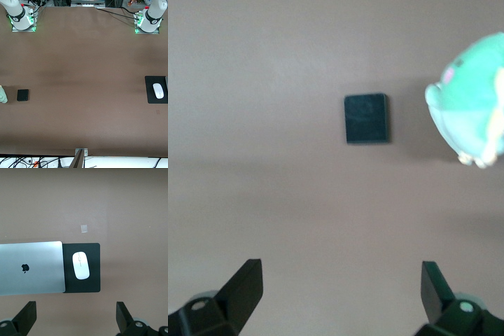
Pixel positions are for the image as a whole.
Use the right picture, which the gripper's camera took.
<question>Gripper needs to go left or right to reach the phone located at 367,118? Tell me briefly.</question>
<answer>Right!</answer>
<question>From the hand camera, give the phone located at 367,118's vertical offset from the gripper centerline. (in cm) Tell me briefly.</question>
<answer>Roughly 11.1 centimeters up.</answer>
